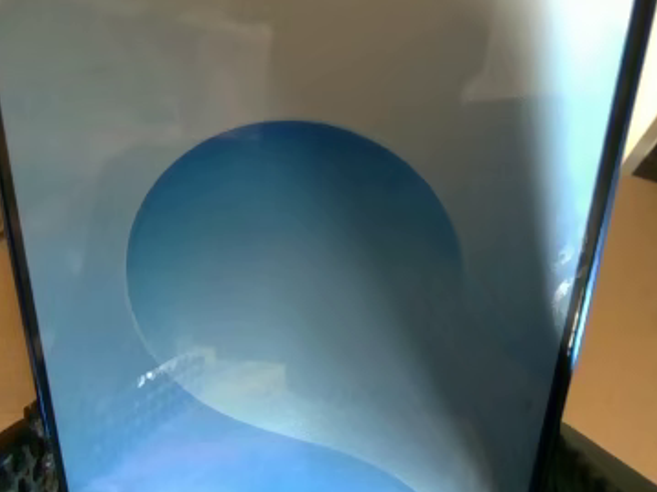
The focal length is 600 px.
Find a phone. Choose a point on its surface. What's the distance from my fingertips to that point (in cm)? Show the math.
Where the fingertips would meet: pixel (291, 456), depth ≈ 9.5 cm
Phone: pixel (312, 97), depth ≈ 6.9 cm
Forward = object depth − fingertip depth = 6.9 − 9.5 = -2.6 cm
Right of the fingertips ≈ 0.3 cm
Down from the fingertips ≈ -5.1 cm
Distance = √(forward² + right² + down²) = √((-2.6)² + 0.3² + (-5.1)²) = 5.7 cm
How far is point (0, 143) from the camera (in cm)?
7.1
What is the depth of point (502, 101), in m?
0.068
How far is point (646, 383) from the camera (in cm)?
71.6
